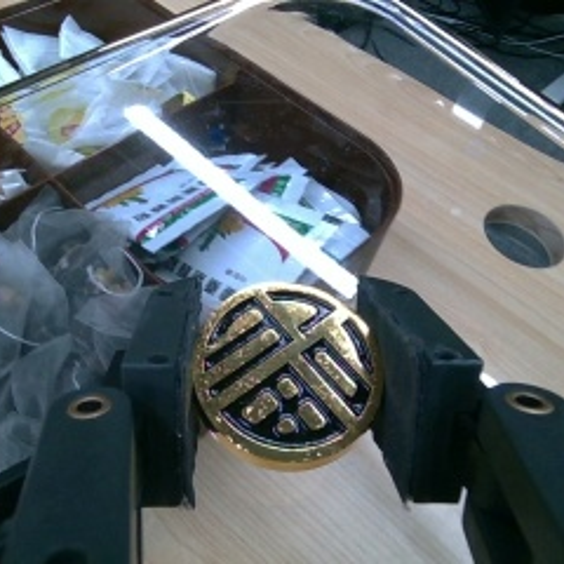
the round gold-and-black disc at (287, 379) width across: 3.2 cm
